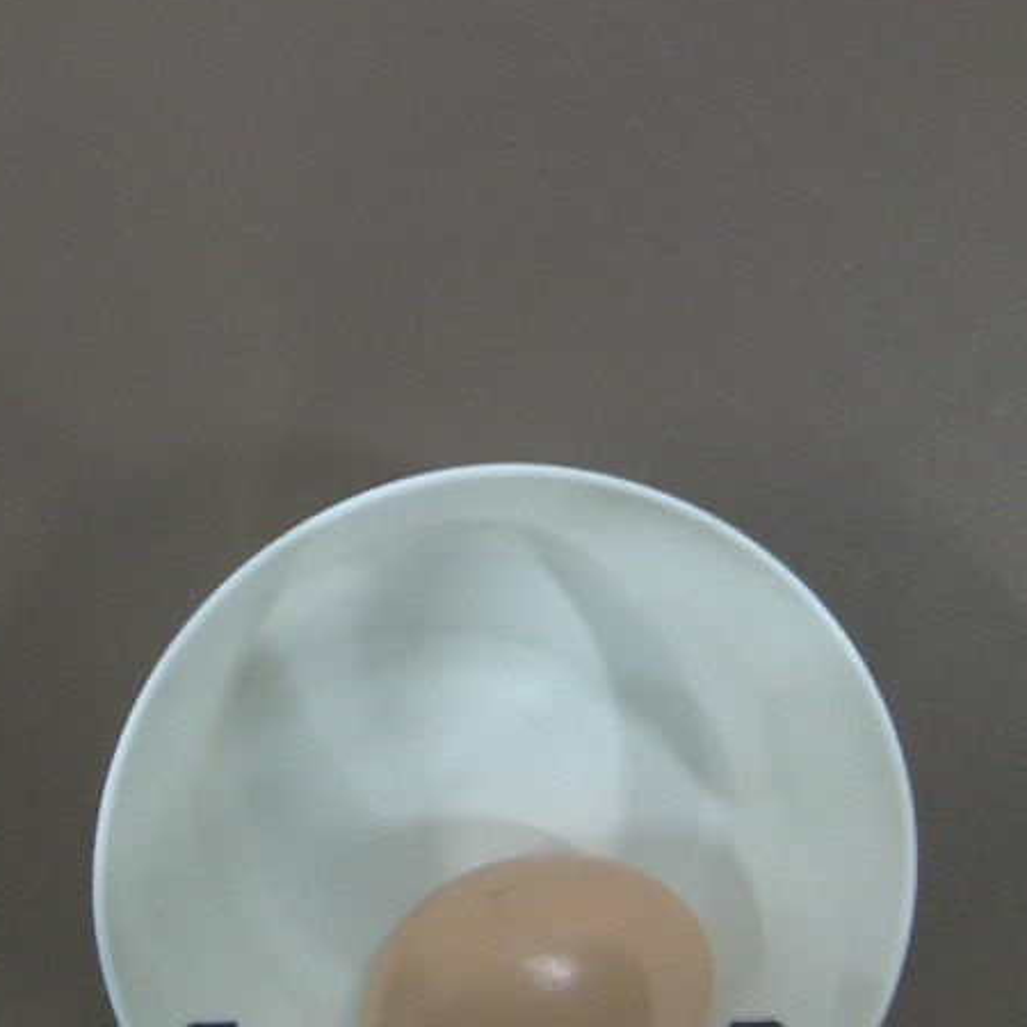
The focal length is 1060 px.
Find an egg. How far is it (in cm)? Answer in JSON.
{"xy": [535, 941], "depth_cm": 16.8}
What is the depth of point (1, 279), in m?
0.189
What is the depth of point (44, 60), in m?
0.188
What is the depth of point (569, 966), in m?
0.166
